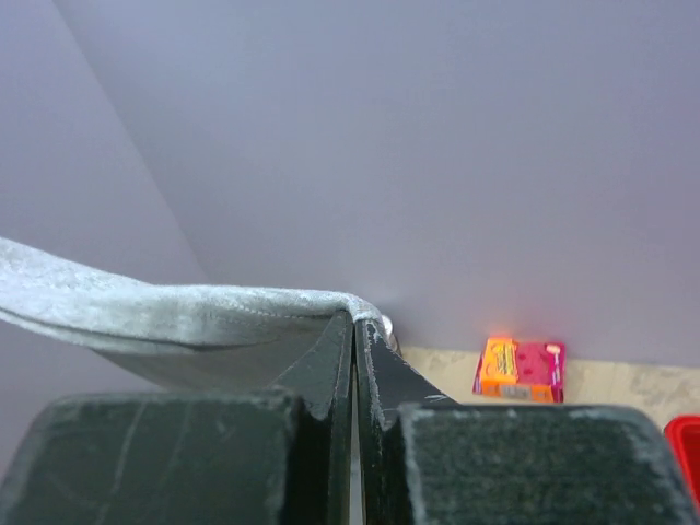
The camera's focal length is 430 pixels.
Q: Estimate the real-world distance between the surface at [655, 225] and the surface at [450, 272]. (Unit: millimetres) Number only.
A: 316
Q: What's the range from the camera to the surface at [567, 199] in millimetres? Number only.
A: 620
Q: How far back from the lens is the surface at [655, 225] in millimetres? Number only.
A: 596
